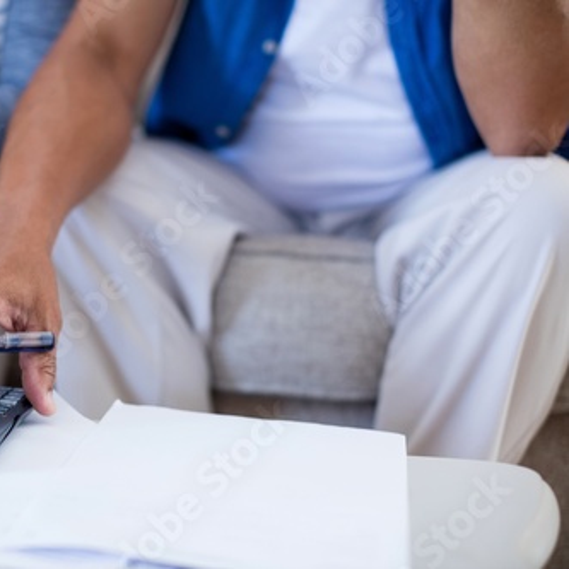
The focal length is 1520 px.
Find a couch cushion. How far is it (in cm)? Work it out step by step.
Pixel: (299, 320)
Edge pixels: (216, 301), (388, 339)
Apparent span = sqrt((388 - 216)^2 + (339 - 301)^2) = 176 px
Real span: about 14.5 cm
Distance = focal length * real span / apparent span = 1520 * 14.5 / 176 = 125.2 cm
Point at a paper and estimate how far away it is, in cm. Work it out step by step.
Pixel: (226, 492)
Edge pixels: (45, 492), (407, 499)
Apparent span = sqrt((407 - 45)^2 + (499 - 492)^2) = 362 px
Real span: about 21.0 cm
Distance = focal length * real span / apparent span = 1520 * 21.0 / 362 = 88.2 cm
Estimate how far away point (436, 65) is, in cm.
128.2
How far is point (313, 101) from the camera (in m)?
1.373
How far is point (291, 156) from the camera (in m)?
1.396
